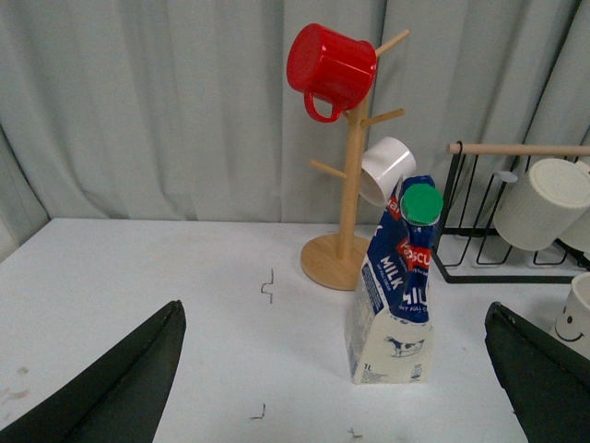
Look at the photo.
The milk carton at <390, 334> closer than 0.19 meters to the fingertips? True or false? false
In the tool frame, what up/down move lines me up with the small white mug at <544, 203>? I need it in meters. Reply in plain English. For the arm to point straight at the small white mug at <544, 203>, its up/down shift in the gripper frame is 0.116 meters down.
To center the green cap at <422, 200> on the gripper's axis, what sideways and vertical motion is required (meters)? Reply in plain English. Aligning the claw with the green cap at <422, 200> in gripper coordinates takes 0.088 meters right and 0.053 meters down.
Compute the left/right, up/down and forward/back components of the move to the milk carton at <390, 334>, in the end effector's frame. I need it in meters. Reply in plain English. The hand-frame displacement from the fingertips to the milk carton at <390, 334> is 0.074 meters right, 0.170 meters down and 0.152 meters forward.
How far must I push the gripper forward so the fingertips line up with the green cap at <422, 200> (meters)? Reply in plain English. Projected onto the approach axis, the distance from the fingertips to the green cap at <422, 200> comes to 0.175 meters.
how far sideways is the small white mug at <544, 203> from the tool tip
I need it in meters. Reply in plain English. The arm's lateral step to align the jaws with the small white mug at <544, 203> is 0.278 meters right.
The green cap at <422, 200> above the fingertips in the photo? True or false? True.
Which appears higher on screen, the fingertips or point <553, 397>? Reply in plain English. The fingertips are higher in the photo.
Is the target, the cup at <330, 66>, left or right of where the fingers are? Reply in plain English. To bring the tool in line with the cup at <330, 66>, nudge it right.
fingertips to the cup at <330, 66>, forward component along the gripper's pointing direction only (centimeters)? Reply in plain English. For the fingertips to be even with the cup at <330, 66>, the arm must advance 30.5 centimeters.
